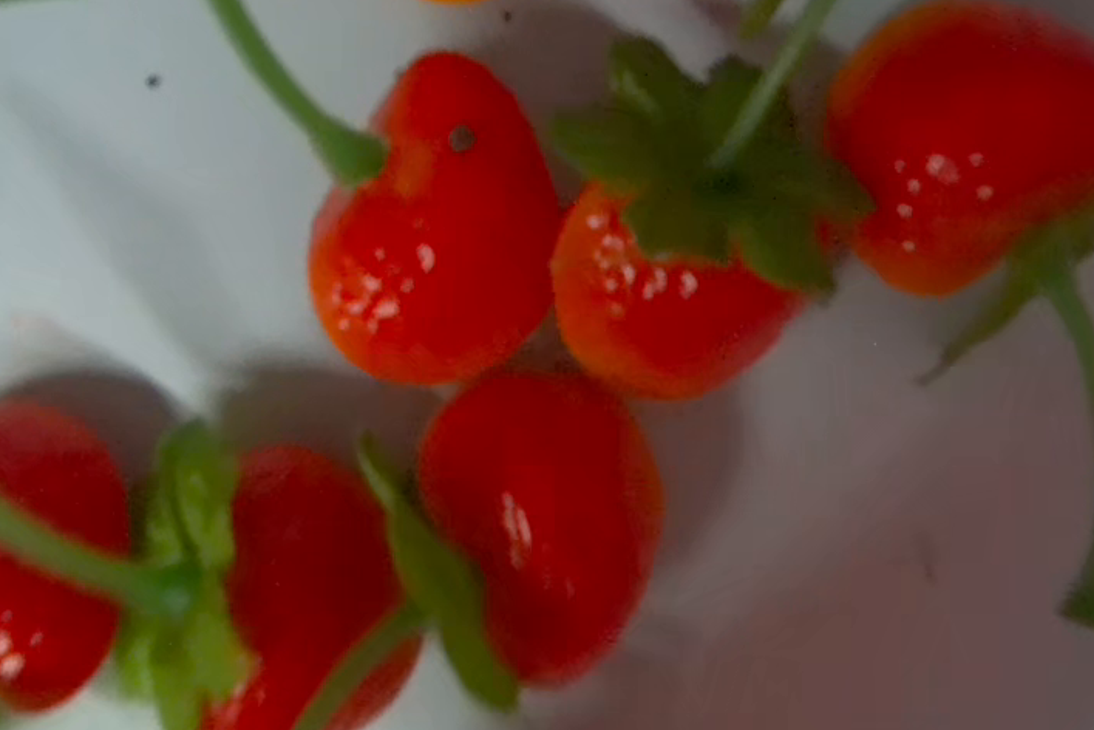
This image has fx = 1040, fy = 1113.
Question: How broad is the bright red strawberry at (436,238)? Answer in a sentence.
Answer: The estimated width of the bright red strawberry at (436,238) is 1.8 centimeters.

